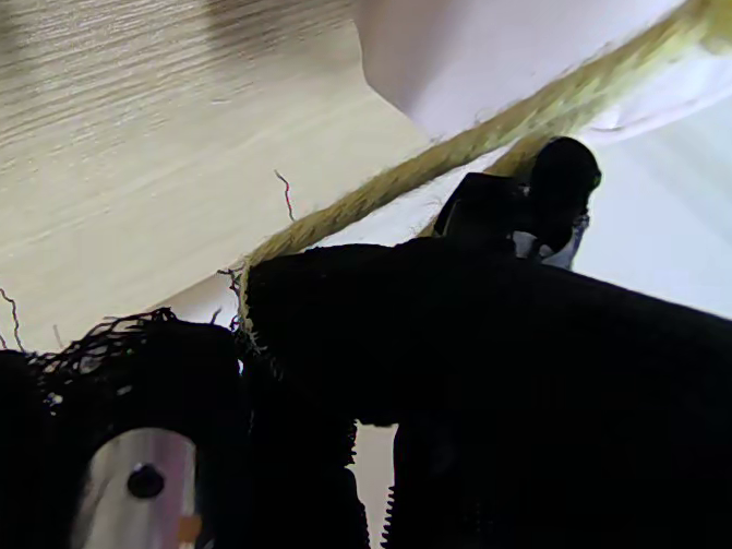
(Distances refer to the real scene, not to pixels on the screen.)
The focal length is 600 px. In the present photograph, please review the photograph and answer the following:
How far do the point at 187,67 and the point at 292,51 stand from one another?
46mm

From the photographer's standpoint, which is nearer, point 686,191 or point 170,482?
point 170,482

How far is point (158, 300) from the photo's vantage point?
0.377 metres

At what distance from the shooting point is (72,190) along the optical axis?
20.0 centimetres

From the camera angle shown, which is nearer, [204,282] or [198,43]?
[198,43]

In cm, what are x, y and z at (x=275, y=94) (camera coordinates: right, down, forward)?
(-3.6, -7.2, 23.1)

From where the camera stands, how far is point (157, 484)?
7.4 cm

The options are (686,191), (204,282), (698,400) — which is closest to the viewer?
(698,400)

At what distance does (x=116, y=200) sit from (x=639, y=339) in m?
0.203

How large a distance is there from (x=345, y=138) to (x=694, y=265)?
366mm

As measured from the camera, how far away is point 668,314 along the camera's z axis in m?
0.079

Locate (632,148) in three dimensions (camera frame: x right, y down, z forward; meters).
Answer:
(0.246, -0.119, 0.597)

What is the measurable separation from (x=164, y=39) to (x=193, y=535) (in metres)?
0.138

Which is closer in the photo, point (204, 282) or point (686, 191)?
point (204, 282)

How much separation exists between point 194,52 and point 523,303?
0.138 m

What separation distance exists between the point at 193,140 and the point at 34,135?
0.228 feet

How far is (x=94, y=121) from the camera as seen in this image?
0.570ft

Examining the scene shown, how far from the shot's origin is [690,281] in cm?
53.6

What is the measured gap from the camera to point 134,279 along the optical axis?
0.319 m

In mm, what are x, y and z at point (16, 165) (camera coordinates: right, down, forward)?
(-107, -33, 168)

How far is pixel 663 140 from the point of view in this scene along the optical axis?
61.4 cm

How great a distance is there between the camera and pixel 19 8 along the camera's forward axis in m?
0.120

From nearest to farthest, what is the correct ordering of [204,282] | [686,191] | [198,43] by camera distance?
[198,43] → [204,282] → [686,191]
